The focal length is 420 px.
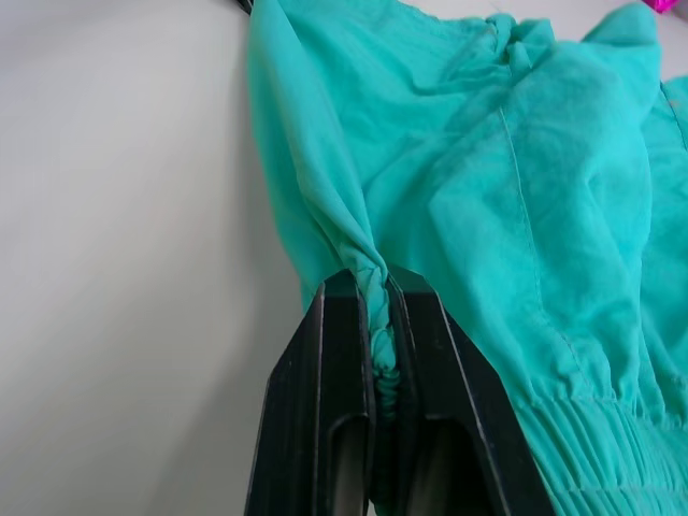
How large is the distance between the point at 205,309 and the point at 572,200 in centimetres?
11.7

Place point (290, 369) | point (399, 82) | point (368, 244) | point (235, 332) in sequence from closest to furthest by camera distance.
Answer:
point (290, 369), point (368, 244), point (235, 332), point (399, 82)

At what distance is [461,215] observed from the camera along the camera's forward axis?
116 mm

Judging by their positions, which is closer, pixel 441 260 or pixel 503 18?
pixel 441 260

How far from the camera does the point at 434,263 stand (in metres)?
0.11

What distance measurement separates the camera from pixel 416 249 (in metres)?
0.11

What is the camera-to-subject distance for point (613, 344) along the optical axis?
0.345ft

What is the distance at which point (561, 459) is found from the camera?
0.08 meters

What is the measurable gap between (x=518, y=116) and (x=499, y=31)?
0.13m

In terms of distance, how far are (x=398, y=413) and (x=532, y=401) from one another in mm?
43

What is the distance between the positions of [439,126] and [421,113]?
10 mm

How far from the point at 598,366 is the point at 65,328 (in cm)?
14.5

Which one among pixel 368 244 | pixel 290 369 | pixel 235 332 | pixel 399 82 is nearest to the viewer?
pixel 290 369

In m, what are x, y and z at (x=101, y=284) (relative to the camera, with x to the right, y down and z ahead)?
(-0.079, 0.010, 0.137)

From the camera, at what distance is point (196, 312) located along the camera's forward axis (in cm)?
13.8

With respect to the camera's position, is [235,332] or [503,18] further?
[503,18]

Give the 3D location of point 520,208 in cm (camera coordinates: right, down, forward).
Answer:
(5.1, -1.3, 12.3)

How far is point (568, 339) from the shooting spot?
0.10 meters

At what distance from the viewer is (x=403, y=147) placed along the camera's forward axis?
16.6 centimetres

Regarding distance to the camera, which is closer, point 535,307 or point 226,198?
point 535,307

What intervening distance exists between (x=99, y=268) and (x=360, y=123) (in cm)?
11.4

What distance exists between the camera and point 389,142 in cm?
17.1

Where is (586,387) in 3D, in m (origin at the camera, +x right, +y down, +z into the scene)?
(0.054, 0.030, 0.094)
